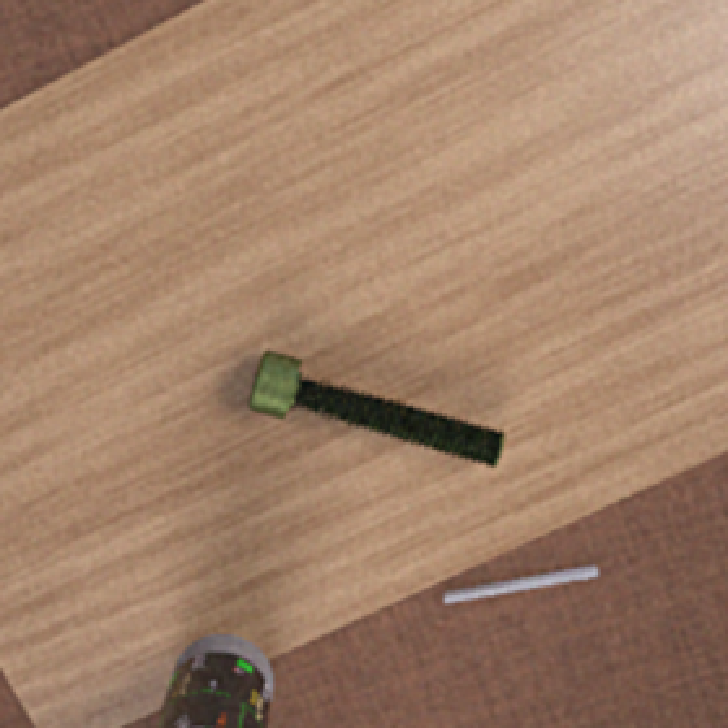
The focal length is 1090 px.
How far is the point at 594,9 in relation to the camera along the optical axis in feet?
1.33

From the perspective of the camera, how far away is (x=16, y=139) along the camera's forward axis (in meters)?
0.41

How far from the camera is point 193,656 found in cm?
44.7

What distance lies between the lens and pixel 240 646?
455 millimetres

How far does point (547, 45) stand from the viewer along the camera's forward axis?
40.8cm

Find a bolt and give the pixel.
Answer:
(370,412)

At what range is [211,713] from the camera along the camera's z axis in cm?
40.1

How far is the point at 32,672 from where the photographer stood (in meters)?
0.47

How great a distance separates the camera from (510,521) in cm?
45.1
